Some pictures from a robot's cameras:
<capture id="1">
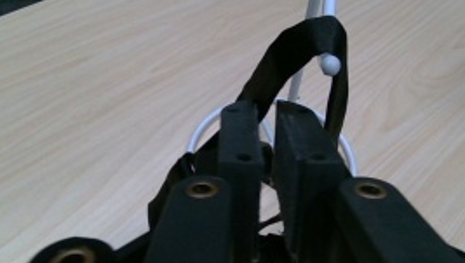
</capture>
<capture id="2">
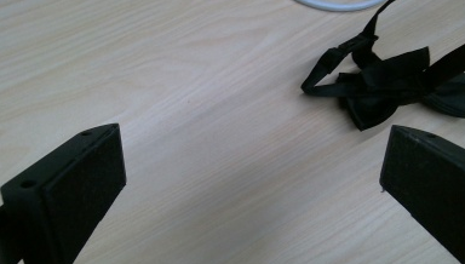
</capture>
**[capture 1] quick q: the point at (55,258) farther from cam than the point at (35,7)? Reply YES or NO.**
NO

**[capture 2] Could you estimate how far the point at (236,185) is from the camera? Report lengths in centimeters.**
~17.8 centimetres

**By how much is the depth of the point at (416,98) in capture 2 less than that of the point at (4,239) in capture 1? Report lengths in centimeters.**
8.3 centimetres

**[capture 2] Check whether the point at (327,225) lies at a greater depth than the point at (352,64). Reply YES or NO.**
NO

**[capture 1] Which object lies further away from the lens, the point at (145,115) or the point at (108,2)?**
the point at (108,2)

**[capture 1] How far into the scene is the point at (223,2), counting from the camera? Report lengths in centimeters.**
~44.2 centimetres

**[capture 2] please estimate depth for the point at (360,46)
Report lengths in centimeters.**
~17.2 centimetres

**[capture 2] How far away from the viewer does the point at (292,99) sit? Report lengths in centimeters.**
~19.6 centimetres

